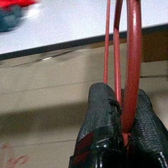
How far back is point (15, 15) relative to point (129, 106), as seen by the camera?
=> approximately 0.554 m
How far back is point (33, 46) relative to point (148, 115), as seen by the camera?
=> approximately 0.416 m
How far back is point (21, 10) relative to point (148, 117), as seen by the camera?
=> approximately 0.636 m
Report the depth value at point (146, 103).
=> approximately 0.070 m
